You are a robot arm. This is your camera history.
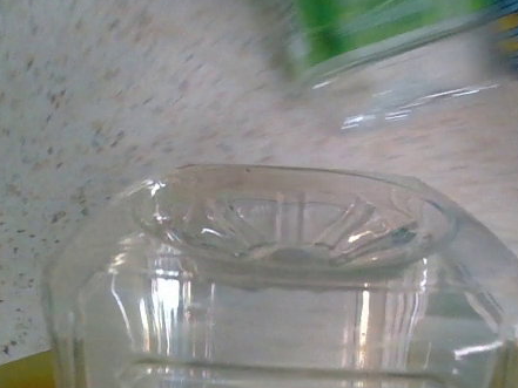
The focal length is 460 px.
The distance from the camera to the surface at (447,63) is 13 cm.
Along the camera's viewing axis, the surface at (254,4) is 18 cm out.
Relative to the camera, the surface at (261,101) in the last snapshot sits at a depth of 18 cm.
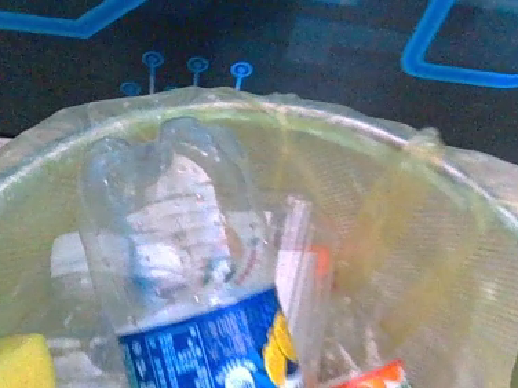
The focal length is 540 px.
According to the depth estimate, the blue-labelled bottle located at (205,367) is 16 cm from the camera.
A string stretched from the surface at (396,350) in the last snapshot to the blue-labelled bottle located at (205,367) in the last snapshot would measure 16 cm.
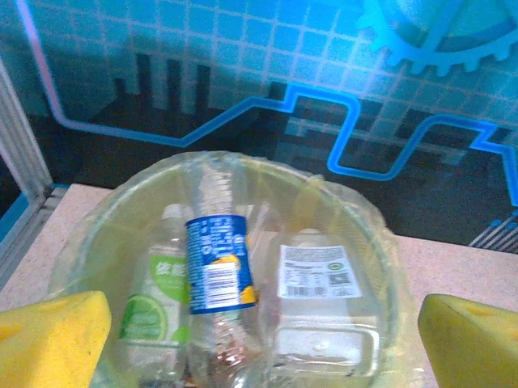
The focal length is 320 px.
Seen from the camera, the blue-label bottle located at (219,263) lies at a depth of 25 cm.
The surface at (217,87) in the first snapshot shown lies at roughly 18 cm from the camera.
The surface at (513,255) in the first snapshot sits 19 cm from the camera.
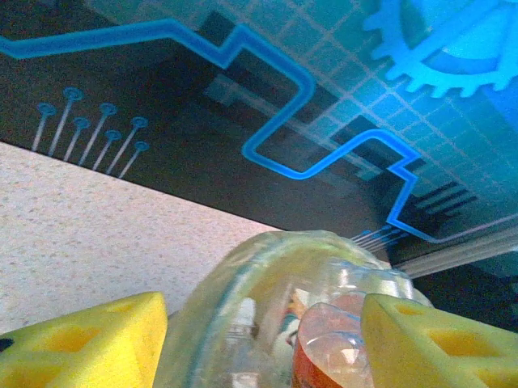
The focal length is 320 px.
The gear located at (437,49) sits 32 cm from the camera.
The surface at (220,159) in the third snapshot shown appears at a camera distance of 34 cm.
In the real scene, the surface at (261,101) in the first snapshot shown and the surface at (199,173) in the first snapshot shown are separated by 4 cm, point to point.
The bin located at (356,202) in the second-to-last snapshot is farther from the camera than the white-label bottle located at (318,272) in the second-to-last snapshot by 7 cm.
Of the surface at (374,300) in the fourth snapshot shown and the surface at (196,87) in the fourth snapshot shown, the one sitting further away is the surface at (196,87) in the fourth snapshot shown.
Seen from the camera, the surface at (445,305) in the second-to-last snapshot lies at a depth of 8 cm.
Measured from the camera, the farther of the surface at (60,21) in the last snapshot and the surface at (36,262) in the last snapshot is the surface at (36,262) in the last snapshot.
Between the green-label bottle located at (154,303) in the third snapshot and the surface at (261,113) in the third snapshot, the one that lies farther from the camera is the surface at (261,113) in the third snapshot.
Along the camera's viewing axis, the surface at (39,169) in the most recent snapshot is 40 cm out.
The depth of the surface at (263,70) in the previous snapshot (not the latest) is 45 cm.
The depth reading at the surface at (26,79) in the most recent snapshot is 32 cm.
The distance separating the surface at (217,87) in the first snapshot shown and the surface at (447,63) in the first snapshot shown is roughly 9 cm.
